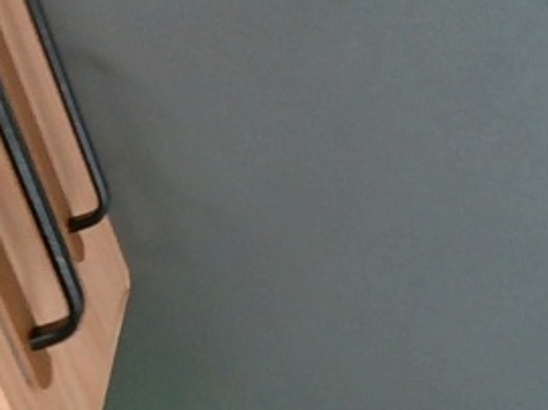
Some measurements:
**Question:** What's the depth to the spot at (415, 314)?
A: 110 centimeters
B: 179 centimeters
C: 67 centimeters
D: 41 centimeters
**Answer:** C

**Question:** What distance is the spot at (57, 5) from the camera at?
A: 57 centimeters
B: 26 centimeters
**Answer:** A

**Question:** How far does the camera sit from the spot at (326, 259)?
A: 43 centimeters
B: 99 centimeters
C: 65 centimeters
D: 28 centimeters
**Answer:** C

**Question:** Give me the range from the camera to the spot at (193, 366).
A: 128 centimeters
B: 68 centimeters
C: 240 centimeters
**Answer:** B

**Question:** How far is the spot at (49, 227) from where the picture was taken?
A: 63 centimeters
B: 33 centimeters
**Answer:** B

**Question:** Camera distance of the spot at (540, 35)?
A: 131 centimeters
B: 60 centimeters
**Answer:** B

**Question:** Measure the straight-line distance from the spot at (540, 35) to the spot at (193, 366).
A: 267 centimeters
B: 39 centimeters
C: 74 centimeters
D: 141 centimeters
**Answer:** B

